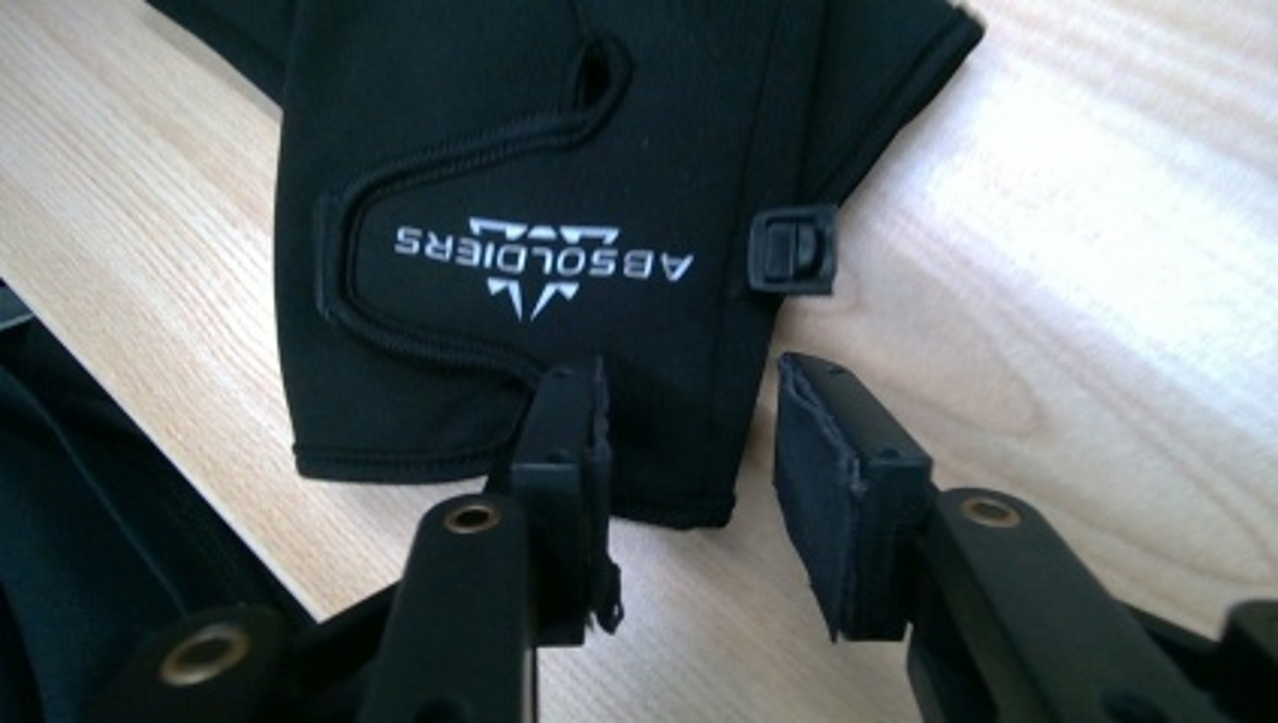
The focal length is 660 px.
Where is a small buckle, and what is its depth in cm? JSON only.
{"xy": [791, 233], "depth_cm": 10.0}
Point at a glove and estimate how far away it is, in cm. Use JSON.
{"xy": [544, 152], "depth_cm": 10.7}
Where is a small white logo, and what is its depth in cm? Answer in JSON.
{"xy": [516, 251], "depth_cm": 10.7}
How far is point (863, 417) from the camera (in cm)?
7.7
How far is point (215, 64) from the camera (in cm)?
16.1
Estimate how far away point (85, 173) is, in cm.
16.7
